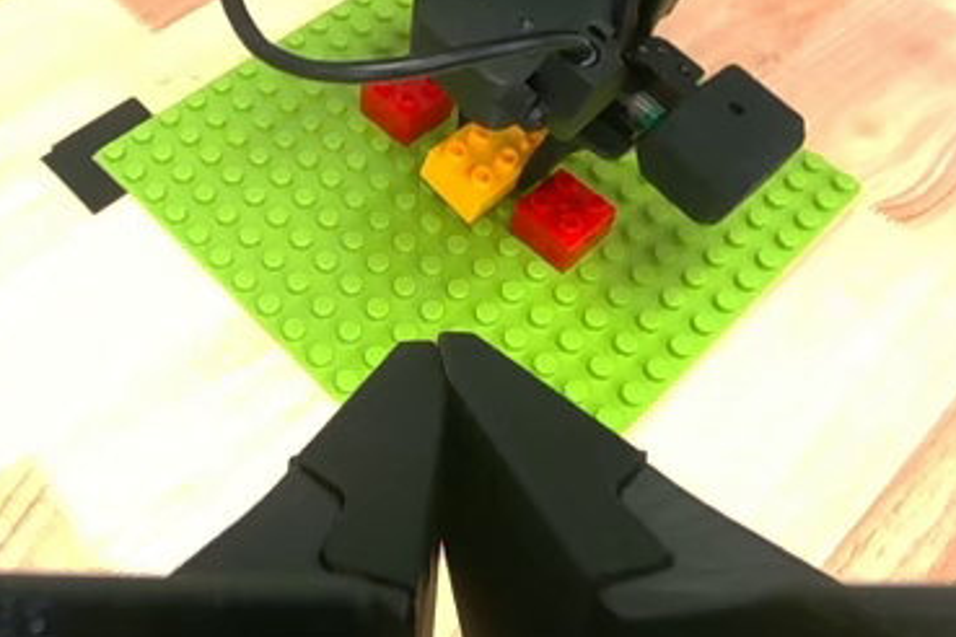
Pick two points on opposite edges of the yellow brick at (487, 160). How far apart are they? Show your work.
Real size ~ 3.4 cm
Edges: (458, 131), (513, 186)
Size in the image = sqrt((513 - 458)**2 + (186 - 131)**2) = 78 px
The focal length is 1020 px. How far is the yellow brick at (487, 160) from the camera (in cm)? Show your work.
Depth = focal length * real size / size in the image = 1020 * 3.4 / 78 = 44.5 cm
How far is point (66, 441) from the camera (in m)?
0.393
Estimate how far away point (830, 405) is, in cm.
40.7
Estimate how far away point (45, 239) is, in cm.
45.1
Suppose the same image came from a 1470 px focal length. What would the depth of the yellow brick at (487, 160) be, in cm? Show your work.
Depth = focal length * real size / size in the image = 1470 * 3.4 / 78 = 64.1 cm
